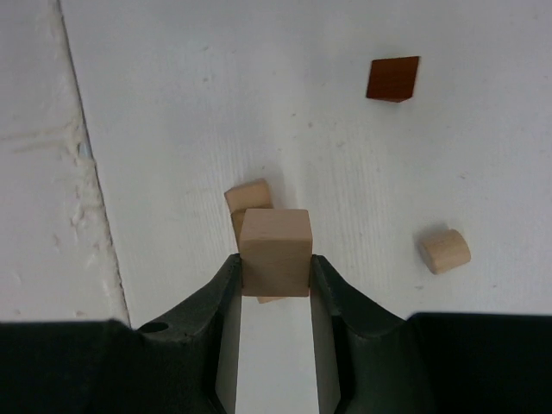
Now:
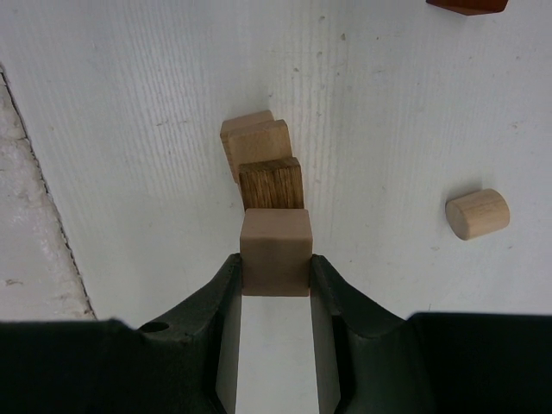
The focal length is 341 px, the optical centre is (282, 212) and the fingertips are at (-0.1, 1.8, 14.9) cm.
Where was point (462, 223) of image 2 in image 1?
[429, 258]
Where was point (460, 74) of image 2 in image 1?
[404, 142]
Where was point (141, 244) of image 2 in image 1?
[173, 284]
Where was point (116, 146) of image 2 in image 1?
[159, 209]
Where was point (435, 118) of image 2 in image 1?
[392, 176]
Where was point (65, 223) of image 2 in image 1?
[121, 268]
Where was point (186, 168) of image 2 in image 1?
[206, 224]
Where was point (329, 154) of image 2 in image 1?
[311, 207]
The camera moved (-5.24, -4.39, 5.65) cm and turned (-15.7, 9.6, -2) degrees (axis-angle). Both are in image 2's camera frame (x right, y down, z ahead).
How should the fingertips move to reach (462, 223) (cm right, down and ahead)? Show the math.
Same point in image 1: (429, 258)
Lens distortion: small
With the camera's turn undone = (429, 258) rotated by (15.7, -9.6, 2) degrees = (365, 168)
Disparity in x = 365 - 462 = -97 px
Pixels from centre = 365 - 282 = 83 px
Depth = (focal length * move right - pixels from centre * move ahead) / disparity = (341 * (-5.24) - 83 * 5.65) / (-97) = (-1786.84 - 468.95) / (-97) = -2255.79 / (-97) = 23.3 cm
Right of the camera = (x - centre x) * depth / focal length = (462 - 282) * 23.3 / 341 = 12.3 cm
Down from the camera = (y - centre y) * depth / focal length = (223 - 212) * 23.3 / 341 = 0.8 cm
Offset = (right, down, depth) - fingertips = (12.3, 0.8, 23.3) - (-0.1, 1.8, 14.9) = (12.4, -1.0, 8.4) cm
Between the fingers? no
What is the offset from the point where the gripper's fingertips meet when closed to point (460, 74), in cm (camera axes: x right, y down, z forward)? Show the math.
Same point in image 1: (404, 142)
Lens distortion: small
With the camera's turn undone = (404, 142) rotated by (15.7, -9.6, 2) degrees = (355, 46)
Disparity in x = 355 - 460 = -105 px
Pixels from centre = 355 - 282 = 73 px
Depth = (focal length * move right - pixels from centre * move ahead) / disparity = (341 * (-5.24) - 73 * 5.65) / (-105) = (-1786.84 - 412.45) / (-105) = -2199.29 / (-105) = 20.9 cm
Right of the camera: about 11.0 cm
Down from the camera: about -8.6 cm
Offset = (right, down, depth) - fingertips = (11.0, -8.6, 20.9) - (-0.1, 1.8, 14.9) = (11.1, -10.4, 6.0) cm
Between the fingers? no
